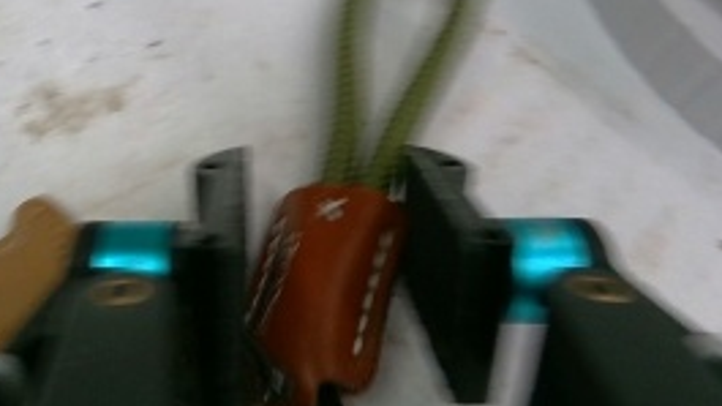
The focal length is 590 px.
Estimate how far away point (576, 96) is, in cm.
12.6
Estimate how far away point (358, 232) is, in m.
0.090
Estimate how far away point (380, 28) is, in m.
0.133
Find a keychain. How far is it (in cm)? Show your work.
Location: (328, 262)
Endpoints: (278, 204), (400, 241)
Size in the image = √((400 − 278)² + (241 − 204)²) = 127 px
Physical size ≈ 2.0 cm
Distance = focal length × physical size / size in the image = 590 × 2.0 / 127 = 9.3 cm
